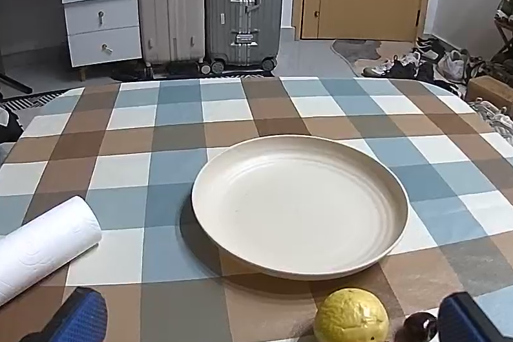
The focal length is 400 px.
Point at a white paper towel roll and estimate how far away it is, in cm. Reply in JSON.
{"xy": [53, 238], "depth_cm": 31.5}
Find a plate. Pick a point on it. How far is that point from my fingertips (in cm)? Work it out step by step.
Where the fingertips would meet: at (270, 280), depth ≈ 13.1 cm
Plate: at (298, 206), depth ≈ 42.0 cm
Forward = object depth - fingertip depth = 42.0 - 13.1 = 28.9 cm
Right of the fingertips ≈ 2.9 cm
Down from the fingertips ≈ -0.4 cm
Straight-line distance = √(forward² + right² + down²) = √(28.9² + 2.9² + (-0.4)²) = 29.0 cm
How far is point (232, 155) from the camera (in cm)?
46.5
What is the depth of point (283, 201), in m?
0.425
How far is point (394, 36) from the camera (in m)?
2.825
